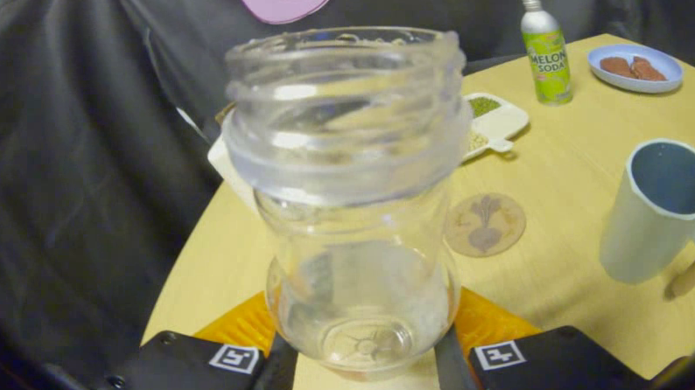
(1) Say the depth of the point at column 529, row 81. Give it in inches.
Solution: ~16.5 in
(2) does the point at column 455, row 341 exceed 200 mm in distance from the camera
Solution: no
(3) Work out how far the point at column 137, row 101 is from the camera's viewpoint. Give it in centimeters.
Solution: ~58.1 cm
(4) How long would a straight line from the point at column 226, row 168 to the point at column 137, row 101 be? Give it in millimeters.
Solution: ~536 mm
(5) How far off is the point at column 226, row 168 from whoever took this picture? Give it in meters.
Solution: ~0.341 m
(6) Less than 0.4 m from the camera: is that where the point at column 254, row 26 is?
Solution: no
